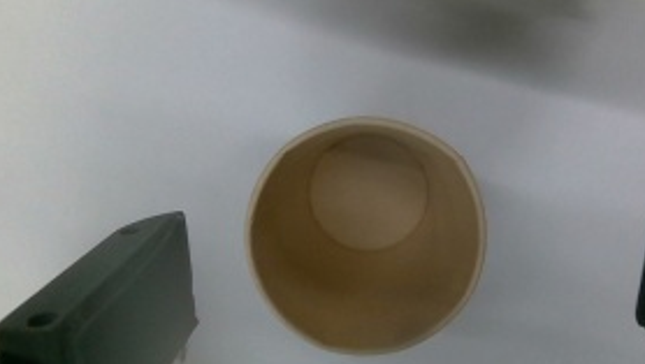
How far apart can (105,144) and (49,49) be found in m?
0.047

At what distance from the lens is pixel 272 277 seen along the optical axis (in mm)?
166

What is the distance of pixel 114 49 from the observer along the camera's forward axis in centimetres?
23.1

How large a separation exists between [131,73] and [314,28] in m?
0.084

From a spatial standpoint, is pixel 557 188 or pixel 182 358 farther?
pixel 182 358

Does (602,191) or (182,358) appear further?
(182,358)

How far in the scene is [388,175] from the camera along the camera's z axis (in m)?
0.225

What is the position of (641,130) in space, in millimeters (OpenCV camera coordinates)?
(141, -23, 211)

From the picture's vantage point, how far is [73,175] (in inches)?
9.58

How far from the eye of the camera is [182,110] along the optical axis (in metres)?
0.233

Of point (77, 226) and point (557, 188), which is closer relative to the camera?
point (557, 188)

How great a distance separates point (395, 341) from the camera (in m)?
0.154

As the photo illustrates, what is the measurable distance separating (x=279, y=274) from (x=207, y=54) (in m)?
0.109

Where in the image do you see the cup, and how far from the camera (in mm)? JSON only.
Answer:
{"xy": [365, 235], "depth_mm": 230}

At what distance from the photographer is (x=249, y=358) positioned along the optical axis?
0.822 feet

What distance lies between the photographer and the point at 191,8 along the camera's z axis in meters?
0.225

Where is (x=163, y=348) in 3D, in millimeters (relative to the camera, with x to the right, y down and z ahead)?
(-26, 27, 84)

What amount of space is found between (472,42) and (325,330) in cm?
13.5
